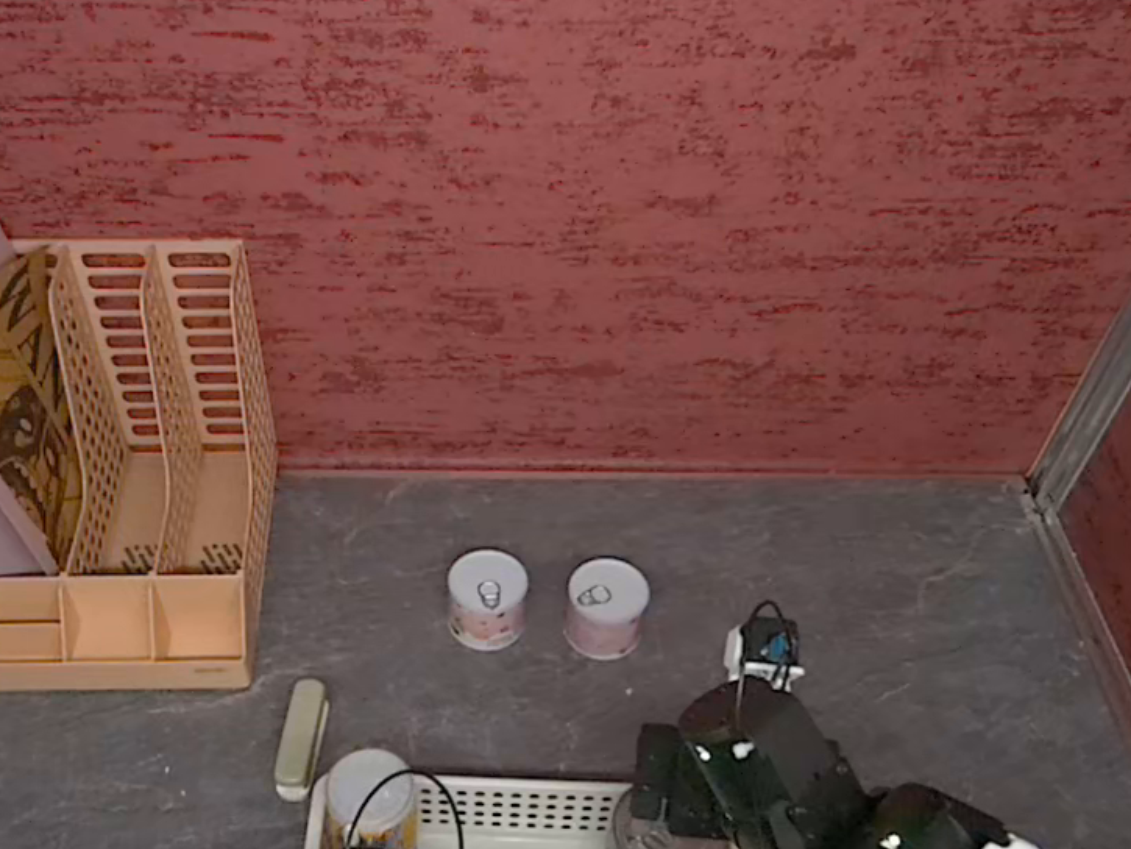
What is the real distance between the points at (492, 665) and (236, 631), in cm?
24.5
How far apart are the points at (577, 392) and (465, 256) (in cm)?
20.3
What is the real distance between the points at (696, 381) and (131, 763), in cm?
67.6
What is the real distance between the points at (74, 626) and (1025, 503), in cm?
101.4
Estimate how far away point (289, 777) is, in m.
0.97
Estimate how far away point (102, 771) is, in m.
0.99
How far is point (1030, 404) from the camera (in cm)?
119.8
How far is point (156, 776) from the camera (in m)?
1.00
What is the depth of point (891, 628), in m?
1.11
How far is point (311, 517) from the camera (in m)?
1.20
